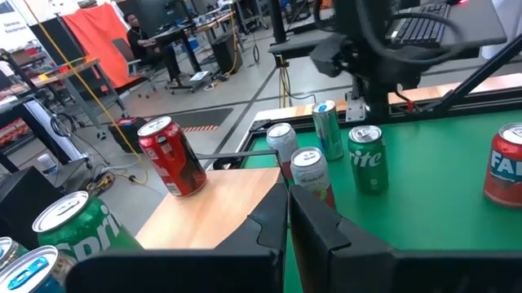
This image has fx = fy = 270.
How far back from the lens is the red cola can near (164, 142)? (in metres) Roughly 0.374 metres
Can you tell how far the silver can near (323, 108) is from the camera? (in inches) Roughly 22.4 inches
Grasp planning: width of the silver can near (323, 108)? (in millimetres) Roughly 50 millimetres
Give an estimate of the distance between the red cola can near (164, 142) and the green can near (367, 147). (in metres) Roughly 0.327 metres
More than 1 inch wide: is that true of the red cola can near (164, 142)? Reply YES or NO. YES
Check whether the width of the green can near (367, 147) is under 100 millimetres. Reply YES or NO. YES
